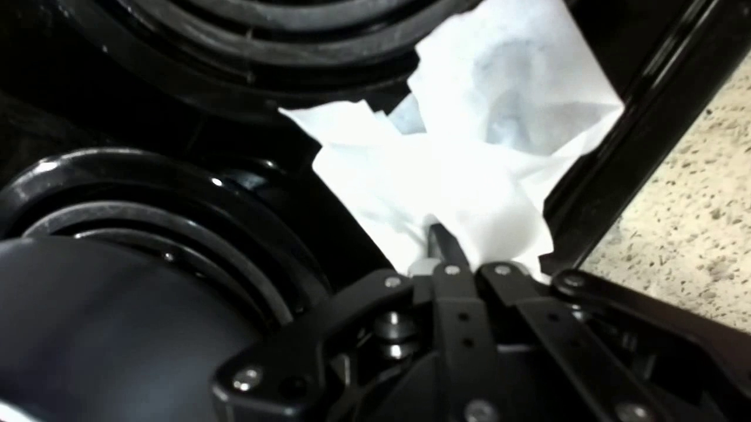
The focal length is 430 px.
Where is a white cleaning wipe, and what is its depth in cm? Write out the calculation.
Position in the image: (457, 163)
Edge pixels: (358, 222), (610, 85)
Size in pixels = √((610 - 358)² + (222 - 85)²) = 287 px
True size ≈ 9.1 cm
Distance = focal length · true size / size in pixels = 430 · 9.1 / 287 = 13.6 cm
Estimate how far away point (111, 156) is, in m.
0.178
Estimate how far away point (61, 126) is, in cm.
17.9
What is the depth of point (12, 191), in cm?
18.8
